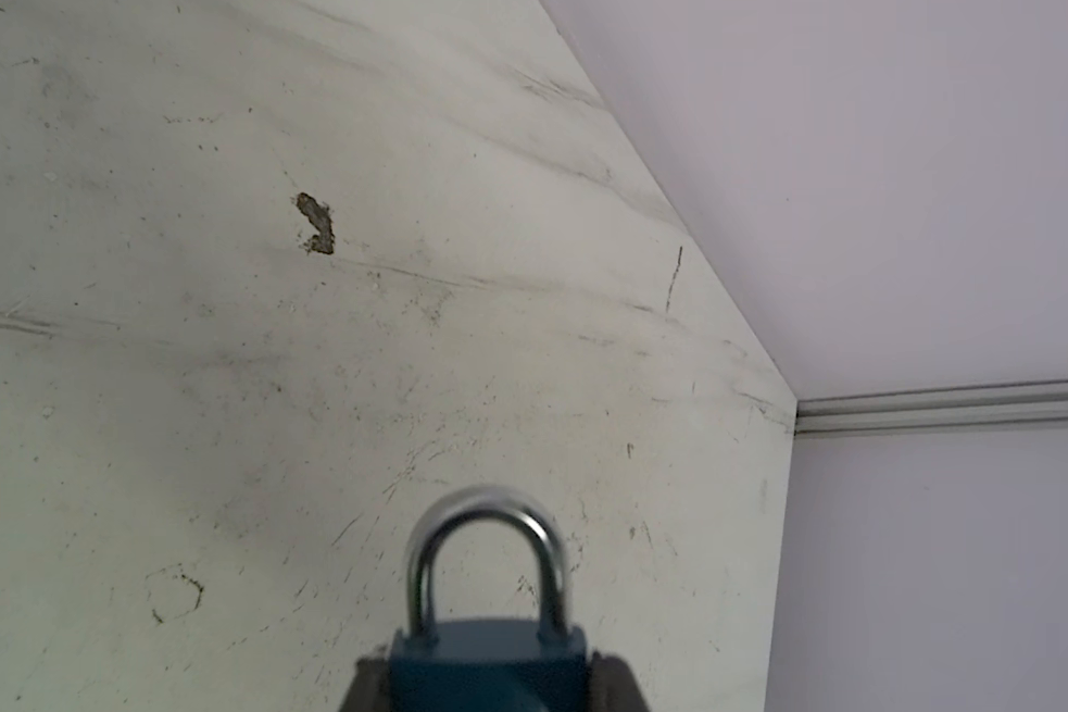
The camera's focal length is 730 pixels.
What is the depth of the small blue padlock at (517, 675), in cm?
8.5
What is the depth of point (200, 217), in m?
0.33
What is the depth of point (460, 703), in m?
0.08
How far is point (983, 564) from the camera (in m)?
0.68
